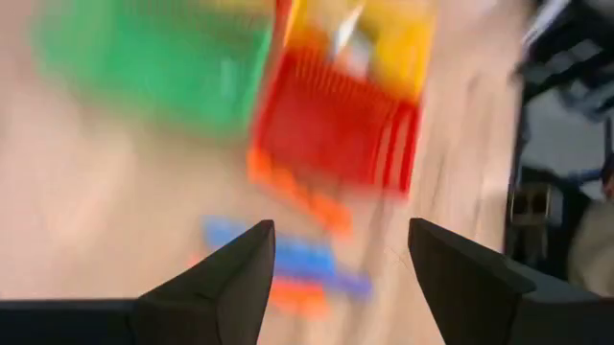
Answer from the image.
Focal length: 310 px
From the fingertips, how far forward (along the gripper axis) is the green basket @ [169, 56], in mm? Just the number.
210

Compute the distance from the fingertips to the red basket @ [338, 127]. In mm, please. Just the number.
231

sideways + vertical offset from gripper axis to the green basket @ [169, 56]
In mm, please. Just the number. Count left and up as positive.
[141, 62]

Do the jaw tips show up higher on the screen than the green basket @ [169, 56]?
no

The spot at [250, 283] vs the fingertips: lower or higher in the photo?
lower

